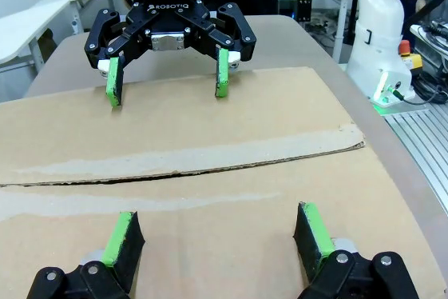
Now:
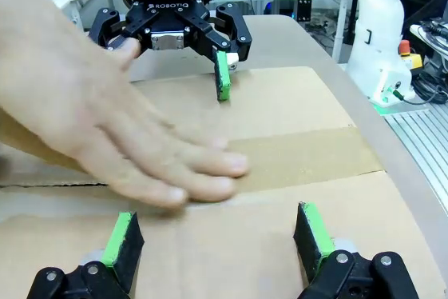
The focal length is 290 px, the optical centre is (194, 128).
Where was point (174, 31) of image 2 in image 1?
[174, 32]
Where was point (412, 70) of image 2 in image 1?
[412, 70]
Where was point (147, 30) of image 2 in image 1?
[147, 31]
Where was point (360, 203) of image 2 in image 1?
[361, 203]
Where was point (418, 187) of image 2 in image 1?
[419, 187]
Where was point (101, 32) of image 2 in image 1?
[102, 33]
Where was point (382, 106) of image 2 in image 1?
[383, 106]
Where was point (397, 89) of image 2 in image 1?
[397, 89]
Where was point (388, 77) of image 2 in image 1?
[388, 78]
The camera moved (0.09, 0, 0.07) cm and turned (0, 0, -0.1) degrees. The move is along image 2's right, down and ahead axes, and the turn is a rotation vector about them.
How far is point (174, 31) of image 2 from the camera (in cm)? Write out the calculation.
In image 1: (174, 32)
Lens distortion: small
Corrected for the turn = (174, 32) rotated by (0, 0, 0.1) degrees = (174, 32)
Parallax in y = 32 - 31 = 1 px, too small to triangulate
Depth: about 26.1 cm
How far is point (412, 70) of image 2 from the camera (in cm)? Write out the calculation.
In image 1: (412, 70)
Lens distortion: too large to triangulate
Depth: about 63.5 cm
